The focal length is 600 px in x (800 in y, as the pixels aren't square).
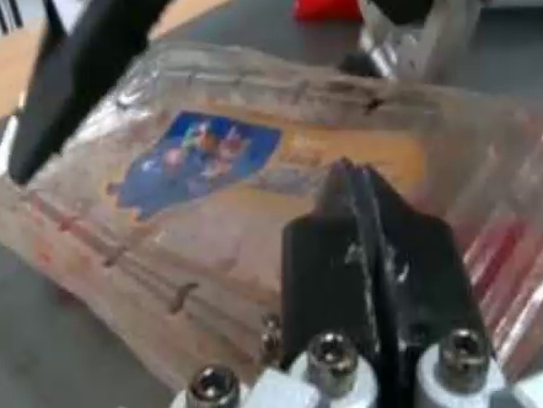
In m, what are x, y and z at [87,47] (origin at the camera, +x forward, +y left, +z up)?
(0.115, 0.035, 0.022)

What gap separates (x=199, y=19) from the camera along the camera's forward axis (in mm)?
509

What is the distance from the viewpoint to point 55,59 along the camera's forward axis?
119 mm

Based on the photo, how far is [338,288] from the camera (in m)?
0.107

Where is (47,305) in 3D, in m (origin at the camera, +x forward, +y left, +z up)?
(0.237, 0.088, -0.030)

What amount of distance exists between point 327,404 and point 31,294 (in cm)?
19.4

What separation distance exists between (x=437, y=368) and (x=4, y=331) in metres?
0.190

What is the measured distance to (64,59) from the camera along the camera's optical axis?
11.8 centimetres

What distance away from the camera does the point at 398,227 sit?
0.397 ft

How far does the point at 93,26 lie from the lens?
0.114 m

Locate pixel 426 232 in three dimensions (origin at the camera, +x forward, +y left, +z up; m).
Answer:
(0.121, -0.032, -0.004)

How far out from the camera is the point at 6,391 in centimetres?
20.4

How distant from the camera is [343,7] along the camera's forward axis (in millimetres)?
412

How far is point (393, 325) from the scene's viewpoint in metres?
0.101
